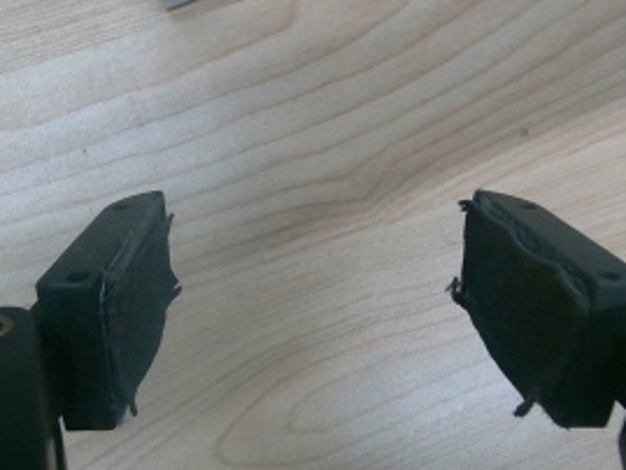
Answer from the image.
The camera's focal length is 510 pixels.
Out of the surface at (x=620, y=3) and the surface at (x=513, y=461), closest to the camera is the surface at (x=513, y=461).
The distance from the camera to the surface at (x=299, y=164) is 15.9 centimetres.
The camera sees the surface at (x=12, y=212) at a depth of 14.5 centimetres.
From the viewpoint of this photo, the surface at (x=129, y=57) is 15.8 centimetres away.
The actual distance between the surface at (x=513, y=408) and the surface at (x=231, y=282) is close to 9.2 centimetres.
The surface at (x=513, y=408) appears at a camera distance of 15.4 centimetres.
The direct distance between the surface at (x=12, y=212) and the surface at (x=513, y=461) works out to 16.6 centimetres.
